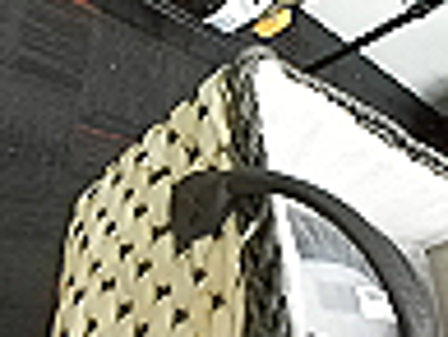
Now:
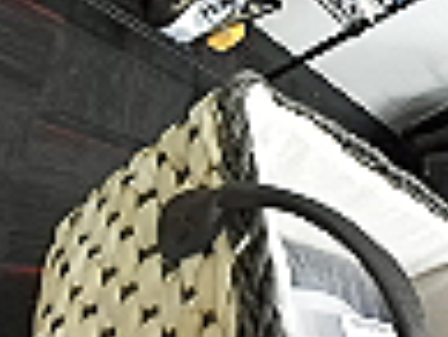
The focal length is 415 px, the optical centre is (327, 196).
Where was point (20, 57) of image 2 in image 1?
[56, 55]
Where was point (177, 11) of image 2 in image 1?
out of view
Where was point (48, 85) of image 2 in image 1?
[86, 84]
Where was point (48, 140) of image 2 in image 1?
[90, 145]
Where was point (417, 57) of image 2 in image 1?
out of view
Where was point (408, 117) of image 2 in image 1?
out of view
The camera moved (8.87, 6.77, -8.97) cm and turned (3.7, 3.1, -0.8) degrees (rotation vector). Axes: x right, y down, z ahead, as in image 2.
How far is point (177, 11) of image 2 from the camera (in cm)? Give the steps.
Same point in image 1: out of view, so can't triangulate
Depth: about 96.4 cm
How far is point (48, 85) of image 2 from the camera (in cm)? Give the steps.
Same point in image 1: (86, 84)
Lens distortion: small
Corrected for the turn = (86, 84) rotated by (-3.7, -3.1, 0.8) degrees = (61, 106)
Disparity in y = 106 - 85 = 21 px
Pixels from centre = 106 - 196 = -90 px
Depth = (focal length * move down - pixels from centre * move ahead) / disparity = (415 * 6.77 - (-90) * (-8.97)) / 21 = (2809.55 - 807.3) / 21 = 2002.25 / 21 = 95.3 cm
